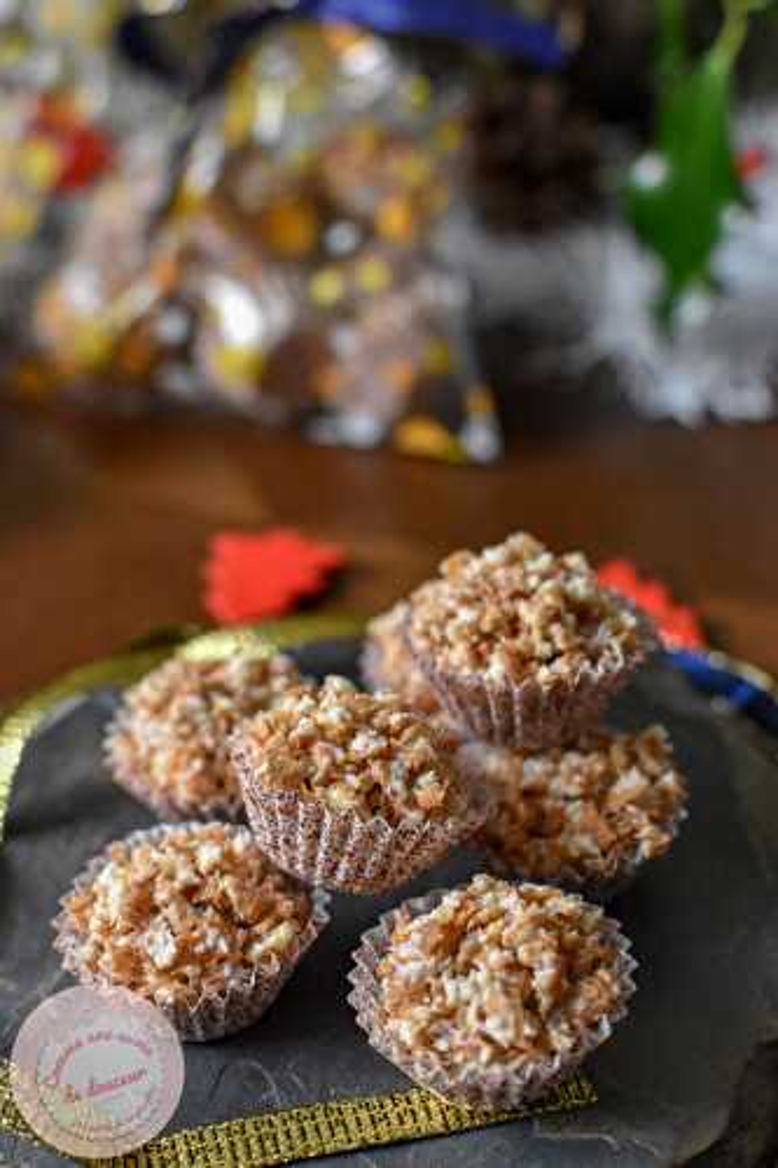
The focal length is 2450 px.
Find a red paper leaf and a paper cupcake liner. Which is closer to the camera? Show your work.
Red paper leaf: at (265, 573), depth ≈ 52.7 cm
Paper cupcake liner: at (473, 1078), depth ≈ 35.5 cm
Compare the depths: 35.5 < 52.7
Closer to the camera: paper cupcake liner
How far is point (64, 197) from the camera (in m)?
0.60
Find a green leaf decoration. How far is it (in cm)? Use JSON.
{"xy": [688, 178], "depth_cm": 56.9}
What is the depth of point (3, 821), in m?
0.41
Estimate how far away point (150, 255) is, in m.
0.58
